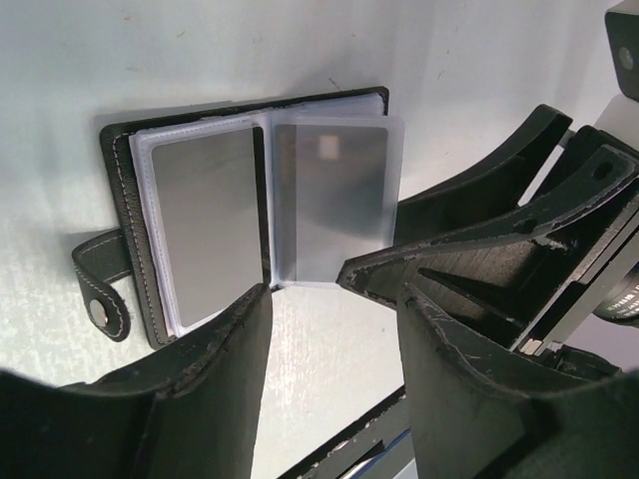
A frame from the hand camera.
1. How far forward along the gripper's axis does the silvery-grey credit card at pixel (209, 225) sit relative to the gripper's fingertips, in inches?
1.9 in
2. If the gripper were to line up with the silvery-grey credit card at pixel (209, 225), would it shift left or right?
left
